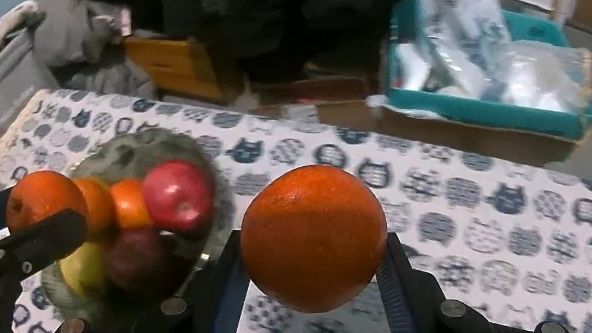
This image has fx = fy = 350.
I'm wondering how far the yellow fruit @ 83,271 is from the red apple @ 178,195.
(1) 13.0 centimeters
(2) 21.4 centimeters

(1) 13.0 centimeters

